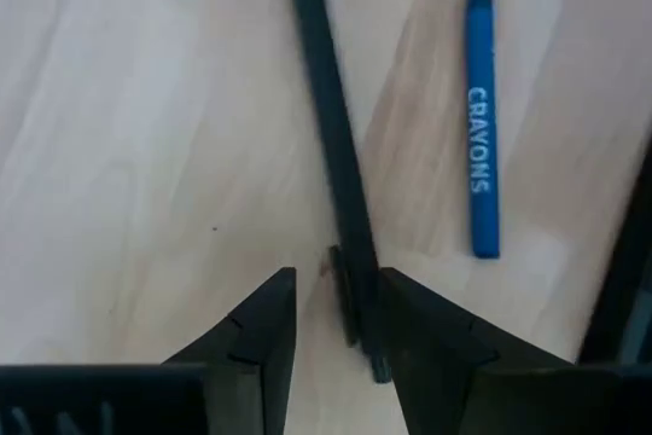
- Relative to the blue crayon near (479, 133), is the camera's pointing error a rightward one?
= no
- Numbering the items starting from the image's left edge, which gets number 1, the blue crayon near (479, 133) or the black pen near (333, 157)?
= the black pen
